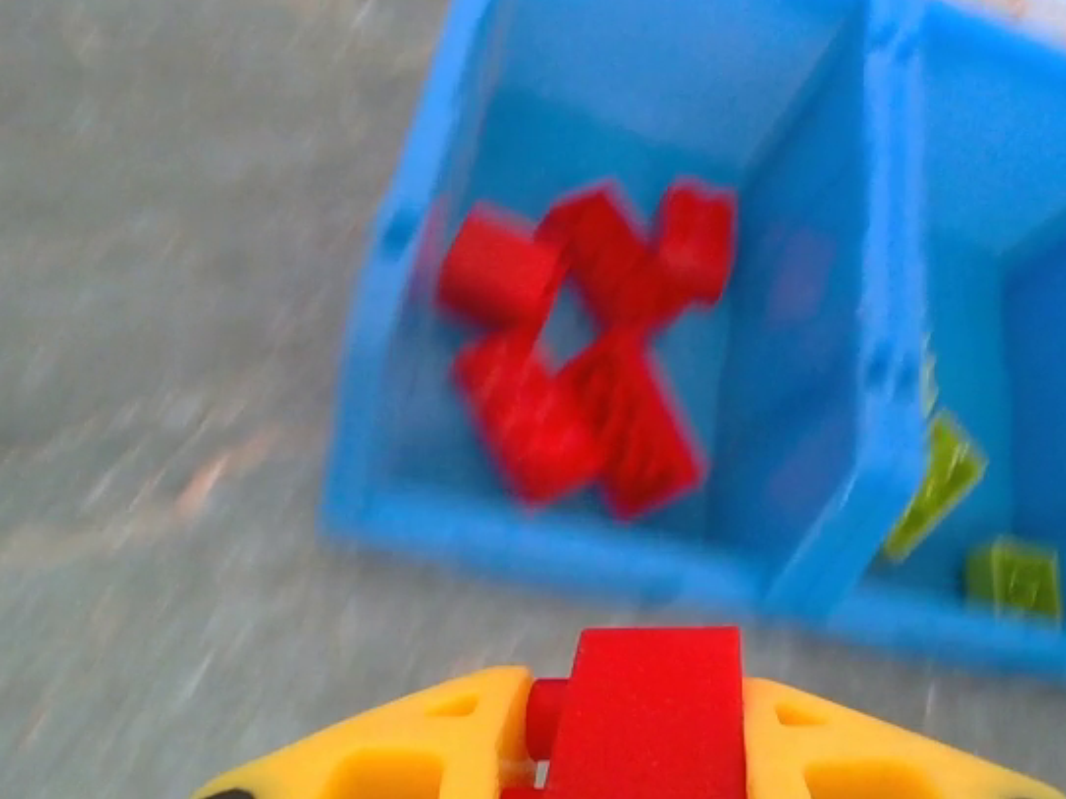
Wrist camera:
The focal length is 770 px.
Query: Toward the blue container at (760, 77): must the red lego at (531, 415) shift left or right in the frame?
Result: Right.
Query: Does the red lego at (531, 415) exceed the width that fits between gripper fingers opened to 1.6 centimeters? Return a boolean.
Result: True
